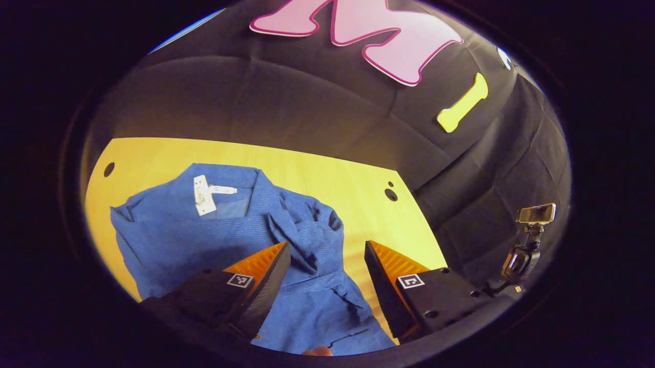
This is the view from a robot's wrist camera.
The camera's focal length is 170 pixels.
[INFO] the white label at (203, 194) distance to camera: 249 millimetres
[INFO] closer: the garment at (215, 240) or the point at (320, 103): the garment at (215, 240)
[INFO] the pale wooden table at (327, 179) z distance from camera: 437 millimetres
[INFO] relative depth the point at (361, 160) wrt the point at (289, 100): 233 millimetres
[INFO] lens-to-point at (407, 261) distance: 95 millimetres
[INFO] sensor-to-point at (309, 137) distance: 394 millimetres
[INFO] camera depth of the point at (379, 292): 88 millimetres
